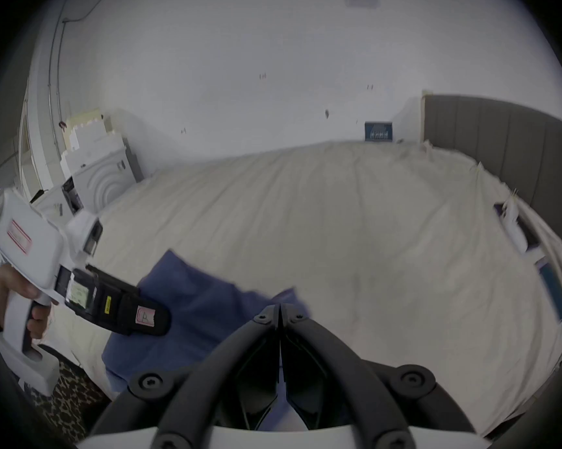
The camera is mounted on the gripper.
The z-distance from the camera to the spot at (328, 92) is 85 cm.
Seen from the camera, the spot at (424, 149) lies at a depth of 62 cm.
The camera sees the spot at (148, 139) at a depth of 116 cm.
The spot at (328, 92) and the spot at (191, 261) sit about 107 cm from each other.
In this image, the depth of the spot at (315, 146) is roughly 92 cm.
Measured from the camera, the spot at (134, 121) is 107 cm away.
